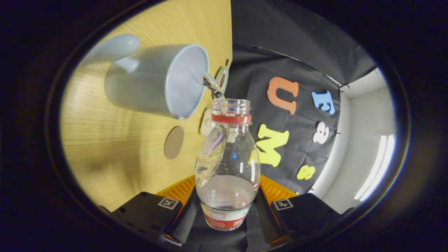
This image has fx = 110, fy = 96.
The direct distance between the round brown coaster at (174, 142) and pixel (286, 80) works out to 1.01 meters.
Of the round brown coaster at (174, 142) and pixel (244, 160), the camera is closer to pixel (244, 160).
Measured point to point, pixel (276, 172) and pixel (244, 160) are 1.01 meters apart.
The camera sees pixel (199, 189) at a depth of 0.09 meters.
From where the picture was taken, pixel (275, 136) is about 0.86 meters away.
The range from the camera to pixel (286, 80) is 0.83 meters.
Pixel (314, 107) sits 0.87 meters from the camera.
